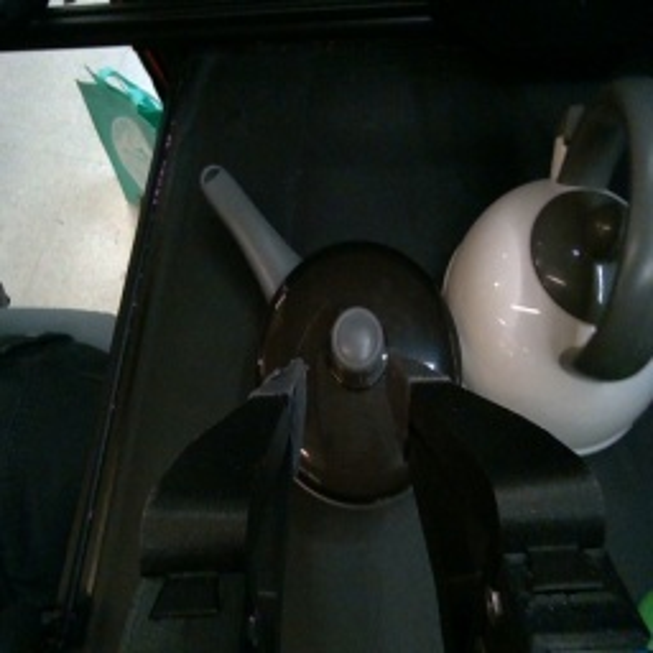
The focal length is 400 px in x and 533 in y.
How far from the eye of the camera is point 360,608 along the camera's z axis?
8.42 inches

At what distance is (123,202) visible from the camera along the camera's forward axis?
1.285 meters

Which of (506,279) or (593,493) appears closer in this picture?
(593,493)

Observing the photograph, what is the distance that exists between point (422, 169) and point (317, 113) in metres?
0.104

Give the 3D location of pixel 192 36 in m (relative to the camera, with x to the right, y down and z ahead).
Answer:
(-0.129, -0.210, 0.383)

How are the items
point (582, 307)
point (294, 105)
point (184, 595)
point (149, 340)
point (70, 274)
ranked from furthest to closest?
point (70, 274) → point (294, 105) → point (149, 340) → point (582, 307) → point (184, 595)

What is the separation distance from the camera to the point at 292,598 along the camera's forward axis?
8.60 inches

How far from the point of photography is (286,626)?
21.4cm

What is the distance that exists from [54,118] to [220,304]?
159.5cm

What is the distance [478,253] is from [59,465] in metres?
0.383

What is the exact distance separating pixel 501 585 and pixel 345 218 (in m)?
0.260

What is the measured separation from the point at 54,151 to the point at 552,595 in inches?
68.43

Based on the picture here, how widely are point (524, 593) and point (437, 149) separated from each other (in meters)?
0.306

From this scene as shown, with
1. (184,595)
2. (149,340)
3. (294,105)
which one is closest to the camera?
(184,595)

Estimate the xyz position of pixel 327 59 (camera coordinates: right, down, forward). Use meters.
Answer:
(0.002, -0.194, 0.385)

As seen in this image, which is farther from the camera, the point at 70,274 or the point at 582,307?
the point at 70,274

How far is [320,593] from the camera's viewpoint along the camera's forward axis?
0.218m

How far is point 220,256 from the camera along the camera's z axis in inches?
12.16

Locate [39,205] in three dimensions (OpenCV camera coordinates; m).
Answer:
(-0.948, -0.304, 1.312)

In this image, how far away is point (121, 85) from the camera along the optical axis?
1068 mm

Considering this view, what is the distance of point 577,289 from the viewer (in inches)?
7.29

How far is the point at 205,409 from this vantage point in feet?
0.866

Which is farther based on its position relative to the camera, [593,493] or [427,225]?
[427,225]
